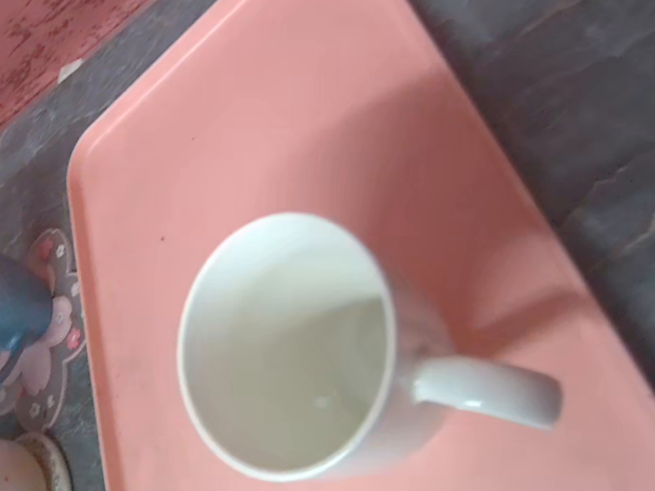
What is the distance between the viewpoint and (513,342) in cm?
25.6

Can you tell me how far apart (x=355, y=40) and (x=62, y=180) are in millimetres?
271

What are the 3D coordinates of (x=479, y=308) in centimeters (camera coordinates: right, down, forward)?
(5.9, 2.5, 26.6)

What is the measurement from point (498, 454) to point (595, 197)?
0.102 meters

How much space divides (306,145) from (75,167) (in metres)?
0.211

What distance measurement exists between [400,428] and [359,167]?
0.504ft

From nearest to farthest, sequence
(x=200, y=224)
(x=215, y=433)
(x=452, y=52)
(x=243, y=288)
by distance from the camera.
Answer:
(x=215, y=433)
(x=243, y=288)
(x=452, y=52)
(x=200, y=224)

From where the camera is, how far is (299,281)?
0.228 m

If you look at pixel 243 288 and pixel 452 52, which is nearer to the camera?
pixel 243 288

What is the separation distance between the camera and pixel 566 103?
0.900 ft

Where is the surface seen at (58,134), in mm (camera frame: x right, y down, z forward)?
(-242, -95, 468)

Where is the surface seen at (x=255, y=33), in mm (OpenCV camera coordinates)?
(-49, -130, 369)

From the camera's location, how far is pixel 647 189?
0.254m

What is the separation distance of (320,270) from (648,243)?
0.393ft

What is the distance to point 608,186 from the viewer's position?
0.259m

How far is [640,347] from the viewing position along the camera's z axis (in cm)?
24.1

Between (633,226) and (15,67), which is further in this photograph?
(15,67)

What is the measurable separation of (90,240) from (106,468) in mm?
160

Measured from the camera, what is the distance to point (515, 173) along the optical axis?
0.876 ft

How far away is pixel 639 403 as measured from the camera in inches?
9.05

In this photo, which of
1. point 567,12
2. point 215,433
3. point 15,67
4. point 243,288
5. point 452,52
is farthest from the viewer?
point 15,67

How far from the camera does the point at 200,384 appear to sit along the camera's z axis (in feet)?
0.668

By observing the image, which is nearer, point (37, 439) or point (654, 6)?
point (654, 6)
